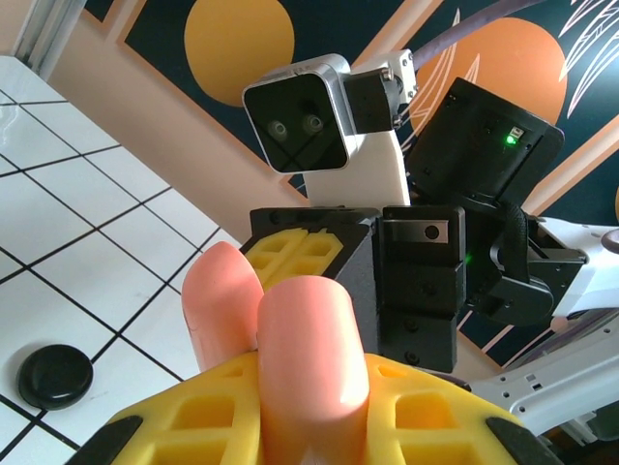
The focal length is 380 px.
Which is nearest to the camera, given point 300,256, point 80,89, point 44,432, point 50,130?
point 300,256

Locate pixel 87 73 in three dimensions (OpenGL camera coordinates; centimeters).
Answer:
(-37.1, 27.2, -63.9)

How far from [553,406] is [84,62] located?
0.805 meters

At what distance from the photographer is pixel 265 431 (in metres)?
0.065

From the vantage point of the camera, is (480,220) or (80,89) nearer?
(480,220)

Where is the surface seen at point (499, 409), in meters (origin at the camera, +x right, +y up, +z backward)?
(0.033, -0.030, -0.065)

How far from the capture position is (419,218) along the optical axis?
0.161 meters

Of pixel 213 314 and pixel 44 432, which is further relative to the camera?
pixel 44 432

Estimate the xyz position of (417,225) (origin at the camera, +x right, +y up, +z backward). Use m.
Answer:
(0.046, 0.004, -0.161)

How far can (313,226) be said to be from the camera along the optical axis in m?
0.159

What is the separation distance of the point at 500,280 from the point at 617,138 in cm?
52.2

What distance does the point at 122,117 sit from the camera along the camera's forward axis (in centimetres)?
65.6

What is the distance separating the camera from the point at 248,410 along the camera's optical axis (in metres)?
0.065

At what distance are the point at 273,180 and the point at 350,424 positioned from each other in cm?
62.2

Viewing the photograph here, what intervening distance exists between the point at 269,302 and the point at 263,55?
608mm

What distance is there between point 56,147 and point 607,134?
0.784m

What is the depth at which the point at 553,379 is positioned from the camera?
1.213ft

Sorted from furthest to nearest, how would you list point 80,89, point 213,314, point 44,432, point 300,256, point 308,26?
point 80,89 > point 308,26 > point 44,432 > point 300,256 > point 213,314

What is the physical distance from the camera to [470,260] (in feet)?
0.809

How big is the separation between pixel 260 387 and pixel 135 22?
703 millimetres

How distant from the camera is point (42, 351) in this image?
28.3cm

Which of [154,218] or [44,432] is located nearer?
[44,432]

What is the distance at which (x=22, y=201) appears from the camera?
1.286 ft
